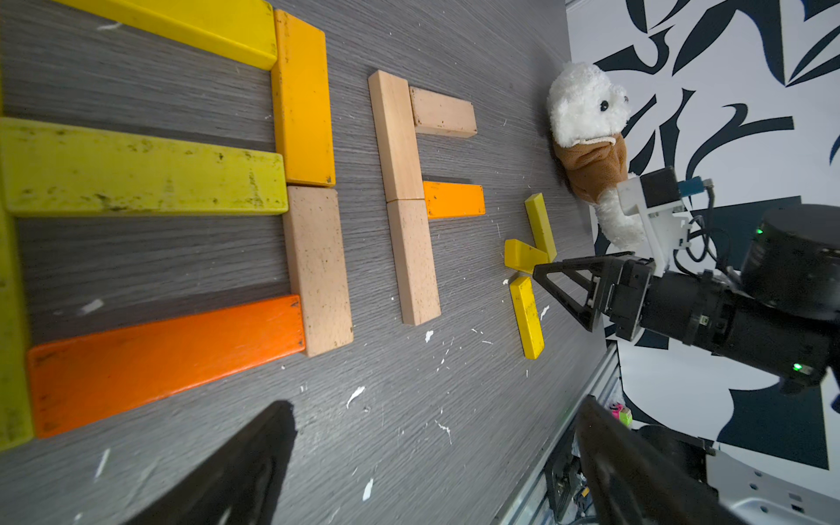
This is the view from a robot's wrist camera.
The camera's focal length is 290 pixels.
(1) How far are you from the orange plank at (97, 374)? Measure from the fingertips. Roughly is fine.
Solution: 5 in.
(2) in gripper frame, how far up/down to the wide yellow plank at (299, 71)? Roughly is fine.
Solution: Up 4 in.
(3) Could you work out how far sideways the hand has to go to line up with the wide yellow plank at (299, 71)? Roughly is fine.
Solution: Left 3 in.
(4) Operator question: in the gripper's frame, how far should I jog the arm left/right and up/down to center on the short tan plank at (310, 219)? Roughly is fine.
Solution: Left 3 in / up 1 in.
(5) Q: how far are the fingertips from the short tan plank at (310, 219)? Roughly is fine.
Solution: 5 in.
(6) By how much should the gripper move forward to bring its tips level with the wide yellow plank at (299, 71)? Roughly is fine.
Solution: 5 in.
